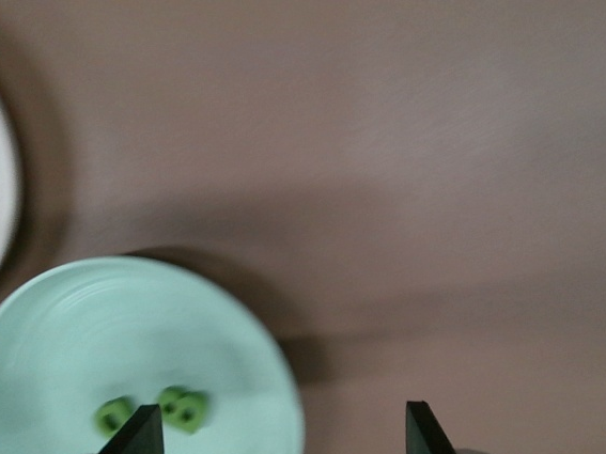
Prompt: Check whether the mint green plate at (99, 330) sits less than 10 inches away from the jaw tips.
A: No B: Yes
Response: B: Yes

